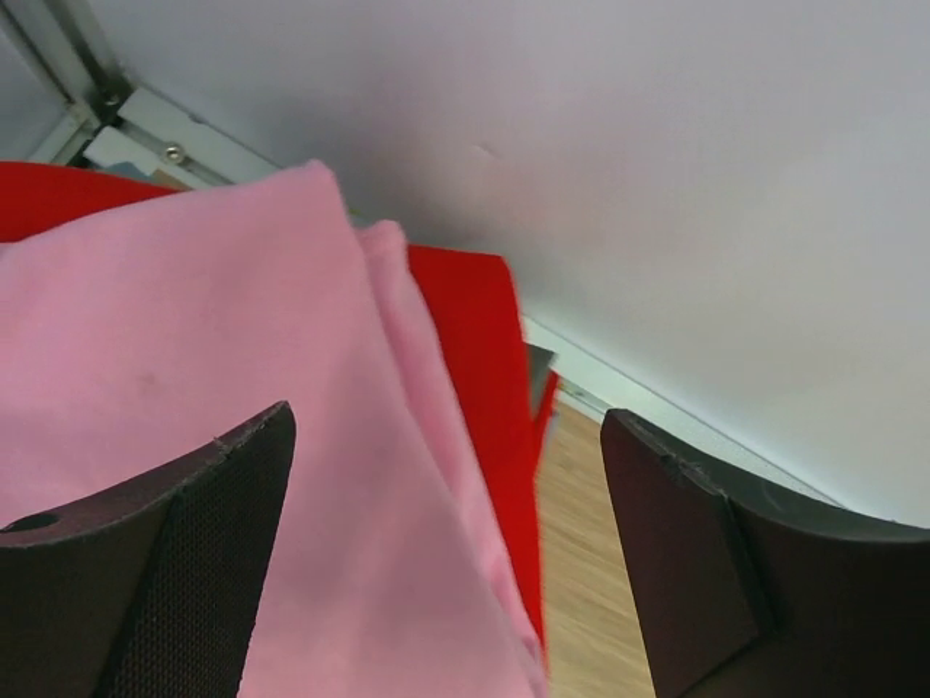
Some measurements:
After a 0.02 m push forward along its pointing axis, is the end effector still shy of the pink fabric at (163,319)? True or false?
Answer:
true
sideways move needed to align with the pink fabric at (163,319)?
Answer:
left by 0.095 m
